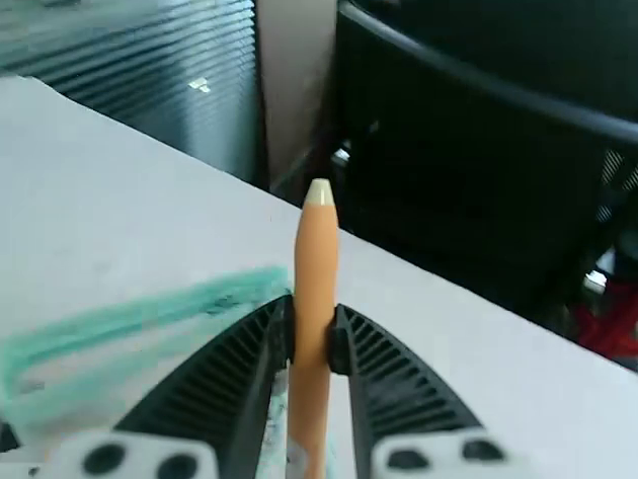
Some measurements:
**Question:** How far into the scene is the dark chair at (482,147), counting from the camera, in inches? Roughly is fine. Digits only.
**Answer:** 23

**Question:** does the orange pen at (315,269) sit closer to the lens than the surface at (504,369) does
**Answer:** yes

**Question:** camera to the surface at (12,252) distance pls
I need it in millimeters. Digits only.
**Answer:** 452

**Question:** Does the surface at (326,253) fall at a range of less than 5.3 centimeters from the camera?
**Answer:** no

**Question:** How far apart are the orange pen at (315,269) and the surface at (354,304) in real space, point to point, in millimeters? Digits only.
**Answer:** 352

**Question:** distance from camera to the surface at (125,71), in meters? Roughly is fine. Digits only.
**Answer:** 0.89

